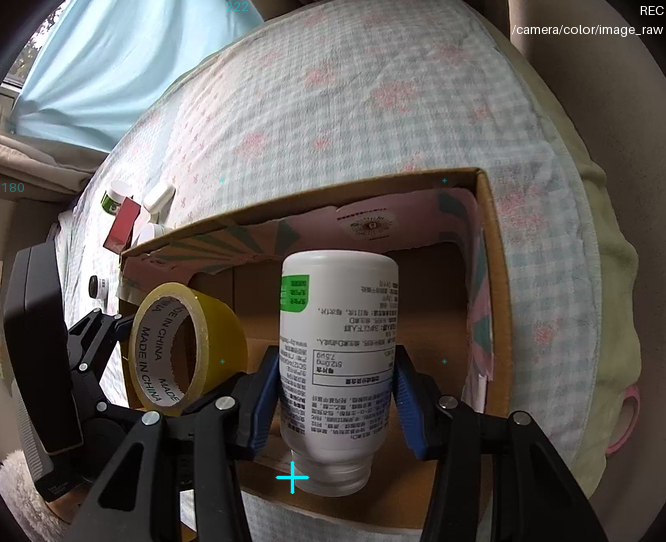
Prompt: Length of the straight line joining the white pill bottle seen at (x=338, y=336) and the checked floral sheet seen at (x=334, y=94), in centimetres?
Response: 27.7 cm

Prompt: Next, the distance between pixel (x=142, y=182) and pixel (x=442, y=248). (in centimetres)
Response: 55.8 cm

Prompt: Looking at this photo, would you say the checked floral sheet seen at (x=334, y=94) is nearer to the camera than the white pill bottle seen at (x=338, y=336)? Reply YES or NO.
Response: NO

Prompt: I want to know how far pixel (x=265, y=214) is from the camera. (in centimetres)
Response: 13.6 cm

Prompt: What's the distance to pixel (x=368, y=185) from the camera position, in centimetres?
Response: 11.0 cm

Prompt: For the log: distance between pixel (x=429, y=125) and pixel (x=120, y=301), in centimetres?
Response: 35.2 cm

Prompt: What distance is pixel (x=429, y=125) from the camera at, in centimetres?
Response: 20.2 cm

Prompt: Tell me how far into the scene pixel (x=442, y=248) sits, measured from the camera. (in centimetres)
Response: 17.8 cm

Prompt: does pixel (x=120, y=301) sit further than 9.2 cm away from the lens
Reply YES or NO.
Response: YES

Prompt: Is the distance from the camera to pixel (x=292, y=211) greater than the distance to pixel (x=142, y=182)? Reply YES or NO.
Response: NO

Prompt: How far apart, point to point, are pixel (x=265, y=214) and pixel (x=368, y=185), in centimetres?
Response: 5.9 cm

